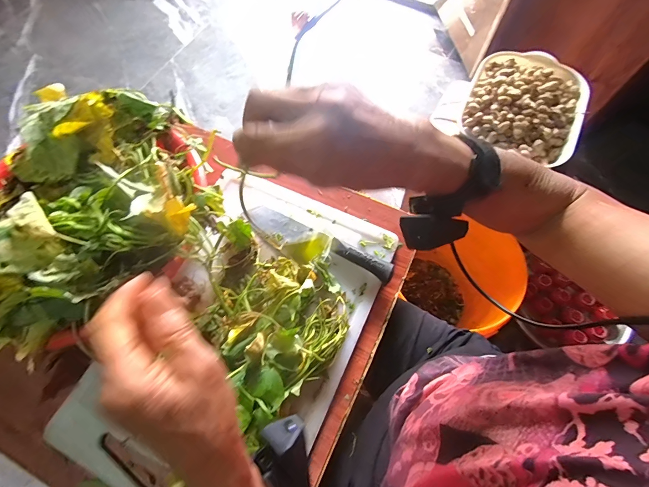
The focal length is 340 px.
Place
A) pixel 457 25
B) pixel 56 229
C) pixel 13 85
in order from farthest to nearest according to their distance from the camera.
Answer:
pixel 457 25
pixel 13 85
pixel 56 229

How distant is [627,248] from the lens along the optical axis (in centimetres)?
26.5

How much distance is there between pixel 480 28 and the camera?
5.344 feet

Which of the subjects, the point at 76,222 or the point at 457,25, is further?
the point at 457,25

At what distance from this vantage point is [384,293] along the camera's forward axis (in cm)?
54.5

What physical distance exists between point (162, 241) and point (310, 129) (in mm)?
287

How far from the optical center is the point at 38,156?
46.3 centimetres

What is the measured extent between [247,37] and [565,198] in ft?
5.79

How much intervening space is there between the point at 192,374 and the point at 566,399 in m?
0.26

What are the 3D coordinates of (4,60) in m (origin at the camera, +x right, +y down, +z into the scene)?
(-1.396, -0.797, 1.472)

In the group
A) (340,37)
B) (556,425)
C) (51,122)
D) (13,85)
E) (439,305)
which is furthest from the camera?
(340,37)

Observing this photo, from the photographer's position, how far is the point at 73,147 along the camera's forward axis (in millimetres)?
457

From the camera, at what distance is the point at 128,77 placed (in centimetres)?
145.2

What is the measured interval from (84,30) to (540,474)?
85.99 inches

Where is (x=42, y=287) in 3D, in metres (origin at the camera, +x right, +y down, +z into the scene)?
(-0.290, 0.045, 0.349)

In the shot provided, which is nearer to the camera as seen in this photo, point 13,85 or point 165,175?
point 165,175

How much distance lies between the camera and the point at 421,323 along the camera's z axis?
1.912 feet

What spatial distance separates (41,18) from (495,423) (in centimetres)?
235.0

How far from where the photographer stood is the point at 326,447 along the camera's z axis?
0.46m

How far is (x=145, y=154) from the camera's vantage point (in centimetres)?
46.4

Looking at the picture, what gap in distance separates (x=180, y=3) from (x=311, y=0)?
2.235ft

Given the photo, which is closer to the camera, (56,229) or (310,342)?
(56,229)

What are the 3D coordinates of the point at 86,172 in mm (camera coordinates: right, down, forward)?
(-329, -99, 468)
